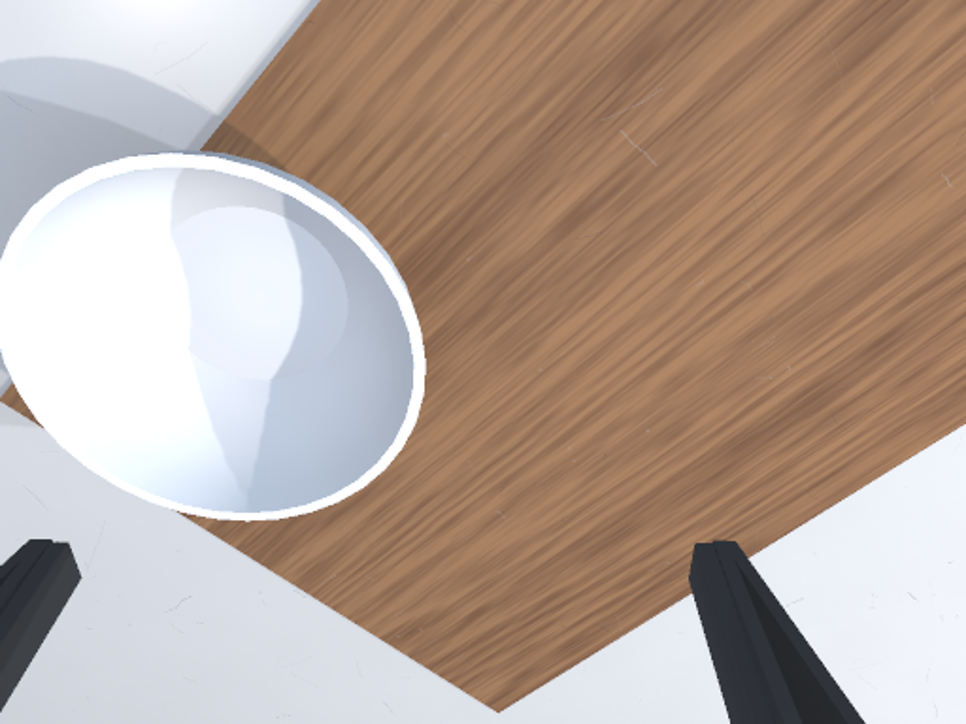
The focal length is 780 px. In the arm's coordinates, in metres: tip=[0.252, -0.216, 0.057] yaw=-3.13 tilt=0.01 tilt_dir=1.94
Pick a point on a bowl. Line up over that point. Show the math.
Bowl: pixel (212, 334)
Where the gripper would land: (442, 177)
Offset right in the picture ≈ -0.072 m
Offset up in the picture ≈ -0.047 m
Picture right, in the arm's axes = (cos(yaw), sin(yaw)) = (cos(-3.13), sin(-3.13)) = (-1.000, -0.012)
Picture up, in the arm's axes = (-sin(yaw), cos(yaw)) = (0.012, -1.000)
Move = offset right * picture right + offset up * picture up = -0.072 * (-1.000, -0.012) + (-0.047) * (0.012, -1.000) = (0.071, 0.048) m
Target = tip + move = (0.252, -0.216) + (0.071, 0.048) = (0.323, -0.168) m
Length of the move = sqrt(0.071^2 + 0.048^2) = 0.086 m
Lined up before the move (within 0.02 m)? 0.086 >= 0.02, so no
